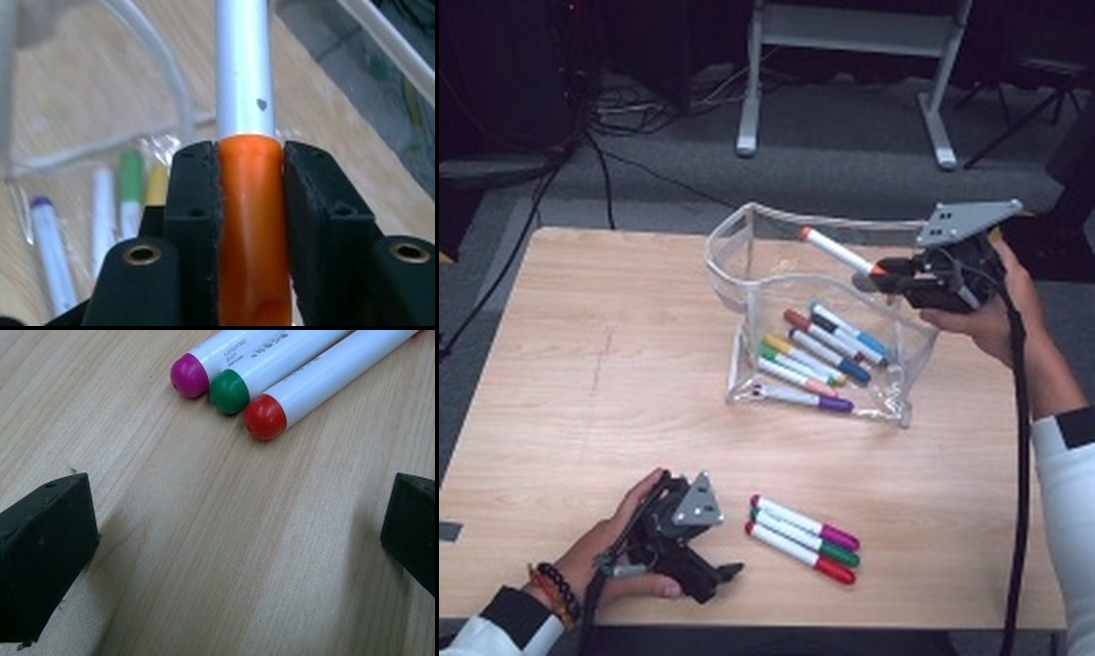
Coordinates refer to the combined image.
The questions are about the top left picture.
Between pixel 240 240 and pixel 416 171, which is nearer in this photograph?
pixel 240 240

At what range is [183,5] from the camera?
47.1cm

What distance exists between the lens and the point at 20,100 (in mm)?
365

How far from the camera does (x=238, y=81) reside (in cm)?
10.9

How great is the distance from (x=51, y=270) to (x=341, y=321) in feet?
0.828

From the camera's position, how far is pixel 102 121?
37.4 centimetres

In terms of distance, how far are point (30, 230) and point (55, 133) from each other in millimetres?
82

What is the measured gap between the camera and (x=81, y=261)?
311 mm

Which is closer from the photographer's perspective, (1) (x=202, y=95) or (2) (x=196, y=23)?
(1) (x=202, y=95)

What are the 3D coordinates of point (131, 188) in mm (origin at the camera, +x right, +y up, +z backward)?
(-63, -18, -333)

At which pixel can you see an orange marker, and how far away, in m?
(240, 53), 0.113 m

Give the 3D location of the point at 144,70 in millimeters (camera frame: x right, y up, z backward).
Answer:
(-67, 84, -413)

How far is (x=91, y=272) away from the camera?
30.7 centimetres

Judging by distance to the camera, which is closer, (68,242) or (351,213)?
(351,213)

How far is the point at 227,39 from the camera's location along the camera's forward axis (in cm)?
11.7

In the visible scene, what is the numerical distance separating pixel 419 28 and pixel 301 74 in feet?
4.879

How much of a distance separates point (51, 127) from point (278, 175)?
0.300 meters

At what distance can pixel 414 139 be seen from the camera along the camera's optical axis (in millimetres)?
452
